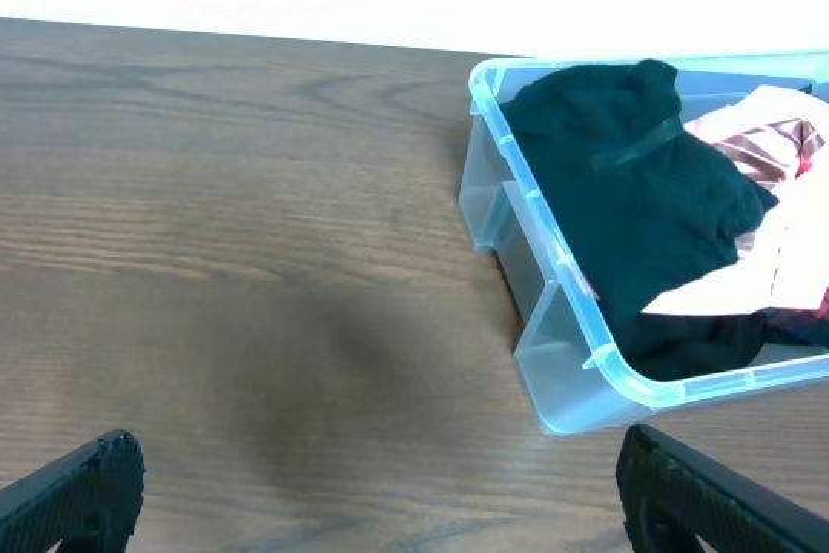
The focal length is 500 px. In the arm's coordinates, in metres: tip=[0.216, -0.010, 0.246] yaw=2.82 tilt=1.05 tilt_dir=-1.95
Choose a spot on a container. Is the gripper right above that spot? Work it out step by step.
Container: pixel (591, 394)
Spot straight below the gripper: below the image
Gap right in the image ≈ 0.151 m
Gap up in the image ≈ 0.084 m
Image right, in the arm's axes = (cos(yaw), sin(yaw)) = (cos(2.82), sin(2.82)) = (-0.949, 0.316)
Image up, in the arm's axes = (-sin(yaw), cos(yaw)) = (-0.316, -0.949)
Move = gap right × image right + gap up × image up = 0.151 × (-0.949, 0.316) + 0.084 × (-0.316, -0.949) = (-0.170, -0.032) m
Target = tip + move = (0.216, -0.010) + (-0.170, -0.032) = (0.046, -0.042) m
Distance to move = √((-0.170)² + (-0.032)²) = 0.173 m
Lined up (within 0.02 m)? 0.173 ≥ 0.02, so no
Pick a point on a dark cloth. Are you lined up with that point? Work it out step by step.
Dark cloth: pixel (653, 200)
Spot straight below the gripper: below the image
Gap right in the image ≈ 0.188 m
Gap up in the image ≈ 0.189 m
Image right, in the arm's axes = (cos(yaw), sin(yaw)) = (cos(2.82), sin(2.82)) = (-0.949, 0.316)
Image up, in the arm's axes = (-sin(yaw), cos(yaw)) = (-0.316, -0.949)
Move = gap right × image right + gap up × image up = 0.188 × (-0.949, 0.316) + 0.189 × (-0.316, -0.949) = (-0.238, -0.120) m
Target = tip + move = (0.216, -0.010) + (-0.238, -0.120) = (-0.022, -0.130) m
Distance to move = √((-0.238)² + (-0.120)²) = 0.267 m
Lined up (within 0.02 m)? 0.267 ≥ 0.02, so no
